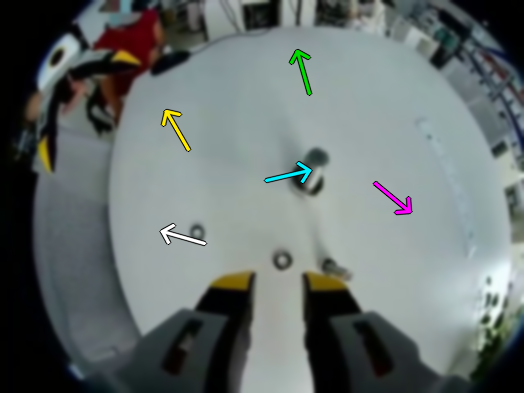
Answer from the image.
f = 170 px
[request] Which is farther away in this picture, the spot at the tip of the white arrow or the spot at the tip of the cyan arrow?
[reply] the spot at the tip of the white arrow
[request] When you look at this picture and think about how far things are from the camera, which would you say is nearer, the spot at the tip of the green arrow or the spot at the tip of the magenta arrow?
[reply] the spot at the tip of the magenta arrow
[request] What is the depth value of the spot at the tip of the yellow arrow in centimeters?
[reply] 24.0 cm
